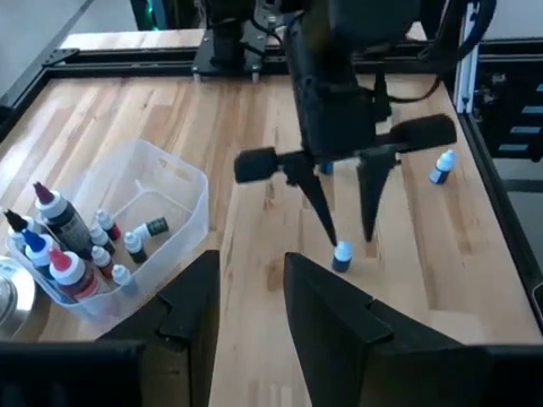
Please compute the straight-line distance between the bottle at pixel [65, 222] and the white cap at pixel [120, 271]. Measure in millimetres. No need to be exact. Answer in a sentence.
Answer: Measured in 3D, the distance from the bottle at pixel [65, 222] to the white cap at pixel [120, 271] is 80 millimetres.
What's the distance to the white cap at pixel [120, 271] from the camera position? Measure in millimetres. No need to be exact. Answer in a sentence.
Answer: Looking through the camera, the white cap at pixel [120, 271] is about 386 millimetres away.
Looking at the picture, what's the actual width of the bottle at pixel [65, 222]? Measure in millimetres. No need to be exact. Answer in a sentence.
Answer: The span of the bottle at pixel [65, 222] from edge to edge is 31 millimetres.
What's the distance to the bottle at pixel [65, 222] from the camera position? Measure in millimetres. No need to be exact. Answer in a sentence.
Answer: The bottle at pixel [65, 222] appears at a camera distance of 388 millimetres.
